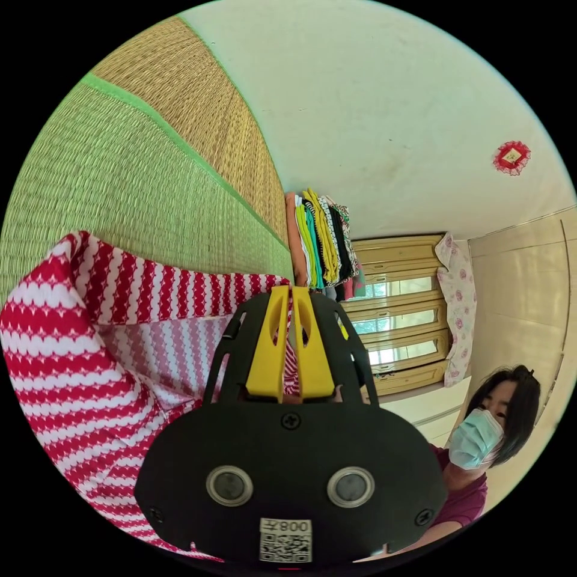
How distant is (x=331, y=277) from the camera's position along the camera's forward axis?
682 millimetres

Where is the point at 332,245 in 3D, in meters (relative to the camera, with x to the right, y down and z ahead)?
(0.173, -0.205, 0.682)

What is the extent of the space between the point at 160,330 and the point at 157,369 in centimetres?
3.0

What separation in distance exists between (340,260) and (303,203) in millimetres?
315

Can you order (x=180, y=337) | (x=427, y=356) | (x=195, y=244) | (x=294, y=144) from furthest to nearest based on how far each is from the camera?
(x=427, y=356), (x=294, y=144), (x=195, y=244), (x=180, y=337)

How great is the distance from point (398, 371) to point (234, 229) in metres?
2.39

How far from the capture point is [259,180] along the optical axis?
1.191 ft

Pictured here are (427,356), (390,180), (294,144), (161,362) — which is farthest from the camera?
(427,356)

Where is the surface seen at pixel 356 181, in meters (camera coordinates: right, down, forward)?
(0.327, -0.562, 0.698)

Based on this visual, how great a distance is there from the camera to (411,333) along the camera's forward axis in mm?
1778

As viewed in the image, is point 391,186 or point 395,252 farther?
point 395,252

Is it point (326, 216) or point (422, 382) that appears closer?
point (326, 216)

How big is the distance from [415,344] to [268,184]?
234.4cm

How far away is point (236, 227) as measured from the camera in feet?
0.81

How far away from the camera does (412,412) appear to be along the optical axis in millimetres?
1599

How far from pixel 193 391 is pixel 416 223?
1.95 meters

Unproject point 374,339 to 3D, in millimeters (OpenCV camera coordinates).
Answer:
(1024, 564, 1879)

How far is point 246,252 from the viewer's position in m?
0.28

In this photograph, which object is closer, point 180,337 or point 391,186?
point 180,337

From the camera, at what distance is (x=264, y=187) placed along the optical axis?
40.1 cm

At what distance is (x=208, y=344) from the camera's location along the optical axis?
0.515 feet

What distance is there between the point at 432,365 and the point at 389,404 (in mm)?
778

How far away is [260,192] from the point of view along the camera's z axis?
37.1cm
